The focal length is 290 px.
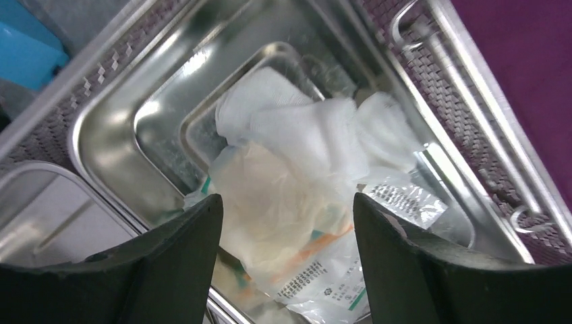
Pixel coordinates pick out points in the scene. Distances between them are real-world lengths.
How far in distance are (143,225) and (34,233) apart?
12.9 cm

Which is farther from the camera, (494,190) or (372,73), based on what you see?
(372,73)

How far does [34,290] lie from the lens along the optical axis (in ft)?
0.141

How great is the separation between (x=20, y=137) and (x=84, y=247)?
0.405 ft

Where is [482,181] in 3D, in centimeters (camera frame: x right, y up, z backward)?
(9.5, -0.9, -14.3)

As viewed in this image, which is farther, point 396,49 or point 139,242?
point 396,49

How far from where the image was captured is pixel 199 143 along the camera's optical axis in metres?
0.194

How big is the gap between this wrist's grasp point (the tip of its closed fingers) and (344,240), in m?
0.071

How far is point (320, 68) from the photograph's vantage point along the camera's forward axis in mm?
178

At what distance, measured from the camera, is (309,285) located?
0.688 feet

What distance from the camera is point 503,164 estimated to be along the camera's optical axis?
12.9 cm

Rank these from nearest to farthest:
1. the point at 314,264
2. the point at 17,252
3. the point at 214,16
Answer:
1. the point at 214,16
2. the point at 314,264
3. the point at 17,252

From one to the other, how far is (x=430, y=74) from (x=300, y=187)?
93 millimetres

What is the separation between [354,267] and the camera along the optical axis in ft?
0.678

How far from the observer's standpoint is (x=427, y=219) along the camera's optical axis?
0.200 metres

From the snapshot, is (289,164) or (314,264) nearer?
(289,164)

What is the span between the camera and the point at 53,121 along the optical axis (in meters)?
0.134

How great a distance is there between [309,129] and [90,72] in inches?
4.42

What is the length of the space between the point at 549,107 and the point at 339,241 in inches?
6.21

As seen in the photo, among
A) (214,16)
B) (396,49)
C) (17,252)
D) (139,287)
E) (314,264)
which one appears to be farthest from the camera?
(17,252)

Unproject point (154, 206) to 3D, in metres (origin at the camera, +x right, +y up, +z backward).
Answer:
(-0.082, -0.026, -0.176)

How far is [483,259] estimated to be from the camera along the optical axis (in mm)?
68

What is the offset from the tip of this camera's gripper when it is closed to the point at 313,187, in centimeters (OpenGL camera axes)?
(1.6, 0.4, -3.1)

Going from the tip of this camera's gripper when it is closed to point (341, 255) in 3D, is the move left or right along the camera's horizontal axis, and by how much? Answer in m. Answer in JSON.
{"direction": "right", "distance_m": 0.037}

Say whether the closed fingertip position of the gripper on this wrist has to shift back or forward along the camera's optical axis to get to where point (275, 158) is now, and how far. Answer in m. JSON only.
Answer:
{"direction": "forward", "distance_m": 0.025}

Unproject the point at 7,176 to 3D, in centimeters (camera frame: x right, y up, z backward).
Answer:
(-14.7, -0.7, -15.0)

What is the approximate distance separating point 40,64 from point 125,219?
10.8cm
